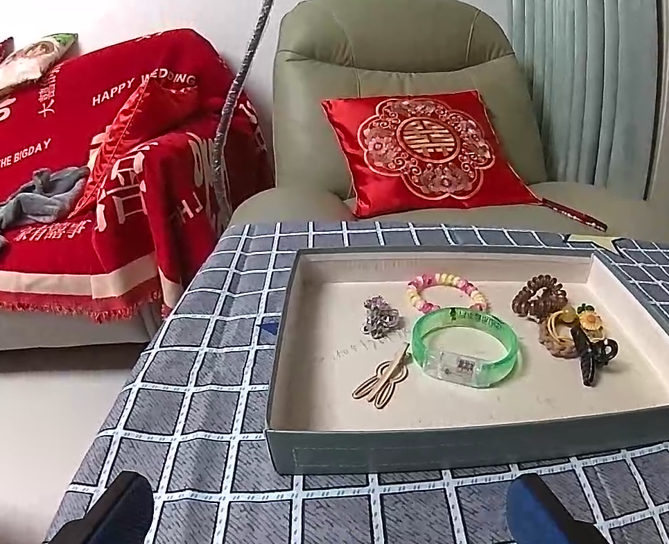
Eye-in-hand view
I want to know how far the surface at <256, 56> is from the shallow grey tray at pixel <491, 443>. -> That's roughly 63.3 inches.
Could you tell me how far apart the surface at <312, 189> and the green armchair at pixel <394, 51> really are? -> approx 21.3 inches
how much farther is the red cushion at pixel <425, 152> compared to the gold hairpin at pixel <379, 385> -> Looks like 25.6 inches.
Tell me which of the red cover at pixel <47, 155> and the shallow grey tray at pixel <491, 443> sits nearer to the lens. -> The shallow grey tray, by the look of it.
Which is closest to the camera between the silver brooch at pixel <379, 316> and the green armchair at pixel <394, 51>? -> Looks like the silver brooch.
